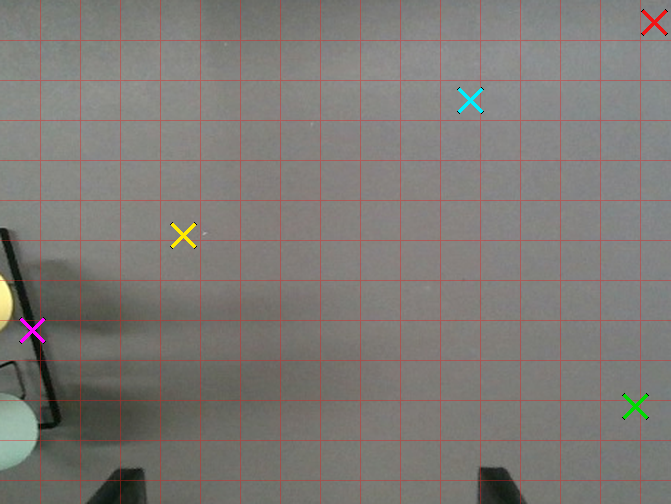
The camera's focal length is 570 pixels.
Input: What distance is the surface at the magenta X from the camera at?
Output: Roughly 60.8 centimetres
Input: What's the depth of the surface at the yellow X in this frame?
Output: Roughly 58.3 centimetres
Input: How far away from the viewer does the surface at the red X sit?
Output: Roughly 53.1 centimetres
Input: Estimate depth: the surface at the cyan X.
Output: Roughly 54.9 centimetres
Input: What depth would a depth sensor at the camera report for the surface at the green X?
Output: Roughly 61.2 centimetres
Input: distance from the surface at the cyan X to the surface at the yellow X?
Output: Roughly 31.5 centimetres
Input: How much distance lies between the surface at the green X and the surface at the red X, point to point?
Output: Roughly 39.4 centimetres
